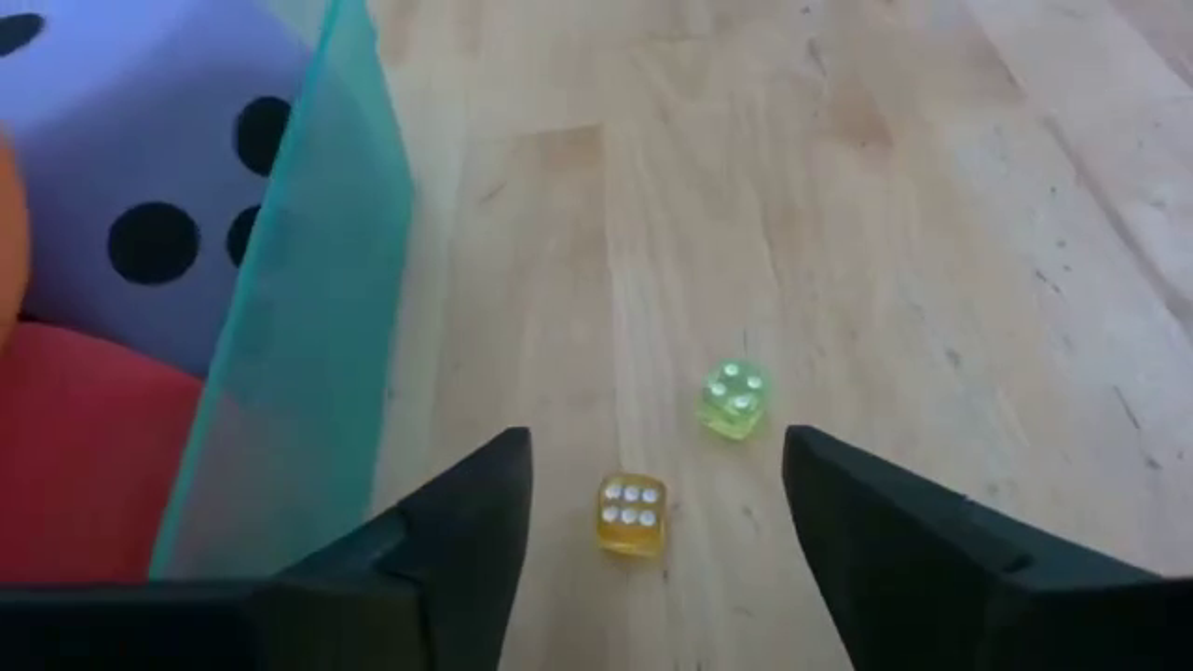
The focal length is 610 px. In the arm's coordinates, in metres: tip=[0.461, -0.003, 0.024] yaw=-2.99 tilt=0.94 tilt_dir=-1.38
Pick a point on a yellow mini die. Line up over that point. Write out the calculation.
Yellow mini die: at (634, 517)
Where the gripper would land: (656, 482)
Offset right in the picture ≈ -0.004 m
Offset up in the picture ≈ -0.006 m
Picture right, in the arm's axes = (cos(yaw), sin(yaw)) = (cos(-2.99), sin(-2.99)) = (-0.989, -0.151)
Picture up, in the arm's axes = (-sin(yaw), cos(yaw)) = (0.151, -0.989)
Move = offset right · picture right + offset up · picture up = -0.004 · (-0.989, -0.151) + (-0.006) · (0.151, -0.989) = (0.003, 0.007) m
New position = tip + move = (0.461, -0.003) + (0.003, 0.007) = (0.464, 0.004) m
Distance to move = √(0.003² + 0.007²) = 0.008 m
Lined up before the move (within 0.02 m)? 0.008 < 0.02, so yes
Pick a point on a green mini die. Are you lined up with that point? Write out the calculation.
Green mini die: at (733, 399)
Where the gripper would land: (656, 482)
Offset right in the picture ≈ 0.018 m
Offset up in the picture ≈ 0.019 m
Picture right, in the arm's axes = (cos(yaw), sin(yaw)) = (cos(-2.99), sin(-2.99)) = (-0.989, -0.151)
Picture up, in the arm's axes = (-sin(yaw), cos(yaw)) = (0.151, -0.989)
Move = offset right · picture right + offset up · picture up = 0.018 · (-0.989, -0.151) + 0.019 · (0.151, -0.989) = (-0.015, -0.022) m
New position = tip + move = (0.461, -0.003) + (-0.015, -0.022) = (0.446, -0.025) m
Distance to move = √((-0.015)² + (-0.022)²) = 0.027 m
Lined up (within 0.02 m)? 0.027 ≥ 0.02, so no
